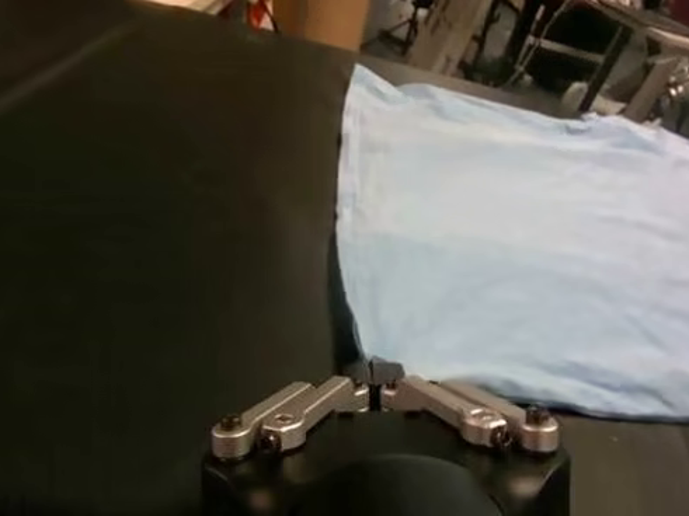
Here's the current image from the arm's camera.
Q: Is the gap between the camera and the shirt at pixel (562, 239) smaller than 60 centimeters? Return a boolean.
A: True
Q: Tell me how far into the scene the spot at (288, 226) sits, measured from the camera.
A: Roughly 30.5 centimeters
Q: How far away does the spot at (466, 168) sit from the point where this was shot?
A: Roughly 41.6 centimeters
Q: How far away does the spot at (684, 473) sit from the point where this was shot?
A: Roughly 22.5 centimeters
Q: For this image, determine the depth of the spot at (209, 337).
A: Roughly 22.7 centimeters
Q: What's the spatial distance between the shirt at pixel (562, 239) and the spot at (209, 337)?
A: Roughly 27.4 centimeters
